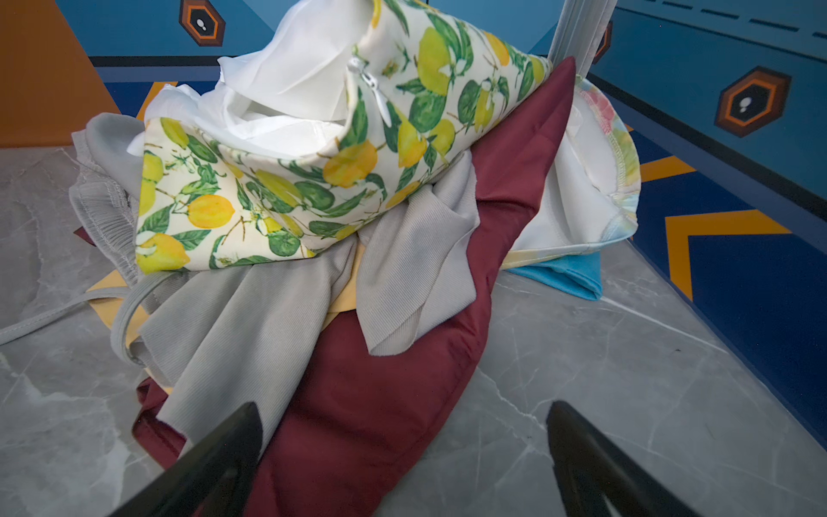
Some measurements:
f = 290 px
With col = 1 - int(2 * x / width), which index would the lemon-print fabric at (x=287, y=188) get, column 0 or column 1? Column 1
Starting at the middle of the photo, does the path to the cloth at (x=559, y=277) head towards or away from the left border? Away from
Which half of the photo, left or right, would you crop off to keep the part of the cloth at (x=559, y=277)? Left
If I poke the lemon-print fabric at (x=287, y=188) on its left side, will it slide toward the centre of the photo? Yes
